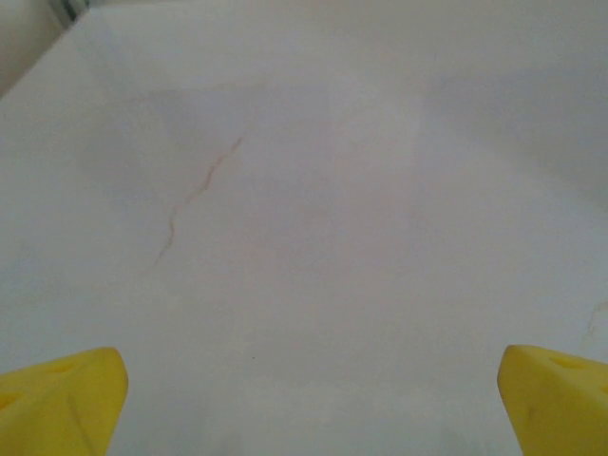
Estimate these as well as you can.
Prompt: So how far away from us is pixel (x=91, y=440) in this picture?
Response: 8.1 cm

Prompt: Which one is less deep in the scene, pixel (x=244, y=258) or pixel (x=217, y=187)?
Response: pixel (x=244, y=258)

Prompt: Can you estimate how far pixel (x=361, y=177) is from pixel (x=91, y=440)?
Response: 15.3 cm

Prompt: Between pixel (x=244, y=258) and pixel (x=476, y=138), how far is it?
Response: 13.8 cm

